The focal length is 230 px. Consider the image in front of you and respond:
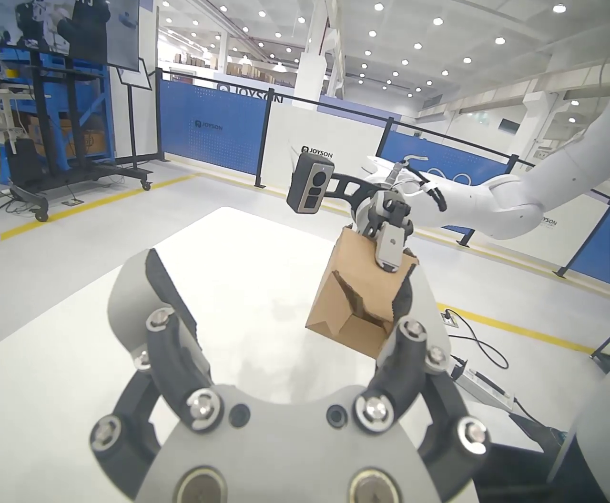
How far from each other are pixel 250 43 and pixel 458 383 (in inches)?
275.78

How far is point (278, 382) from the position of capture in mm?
299

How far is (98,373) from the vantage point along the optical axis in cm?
24.7

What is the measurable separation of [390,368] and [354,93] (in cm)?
742.9

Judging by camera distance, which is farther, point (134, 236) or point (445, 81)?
point (445, 81)

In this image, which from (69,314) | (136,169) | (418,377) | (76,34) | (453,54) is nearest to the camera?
(418,377)

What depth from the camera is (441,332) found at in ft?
0.279

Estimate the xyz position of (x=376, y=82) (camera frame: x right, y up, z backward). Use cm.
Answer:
(220.0, 447.5, -566.8)

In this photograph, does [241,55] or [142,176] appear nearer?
[142,176]

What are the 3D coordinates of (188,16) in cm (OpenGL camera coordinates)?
(-195.6, 456.4, -398.8)

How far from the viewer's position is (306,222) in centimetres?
248.9

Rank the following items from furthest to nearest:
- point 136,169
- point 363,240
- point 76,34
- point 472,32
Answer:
point 472,32, point 136,169, point 76,34, point 363,240

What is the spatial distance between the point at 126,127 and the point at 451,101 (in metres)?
6.764

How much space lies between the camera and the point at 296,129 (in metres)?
2.757

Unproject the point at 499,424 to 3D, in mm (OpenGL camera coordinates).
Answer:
(580, -470, -577)

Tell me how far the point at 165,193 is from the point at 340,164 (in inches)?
80.68

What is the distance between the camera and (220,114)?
282.7 cm

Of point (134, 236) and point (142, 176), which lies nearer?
point (134, 236)

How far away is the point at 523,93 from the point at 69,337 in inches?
268.10

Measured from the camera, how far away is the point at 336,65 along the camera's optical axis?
4.870 m

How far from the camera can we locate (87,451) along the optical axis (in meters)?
0.186

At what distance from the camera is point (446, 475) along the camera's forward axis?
5.1 cm

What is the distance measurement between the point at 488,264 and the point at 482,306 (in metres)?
1.166
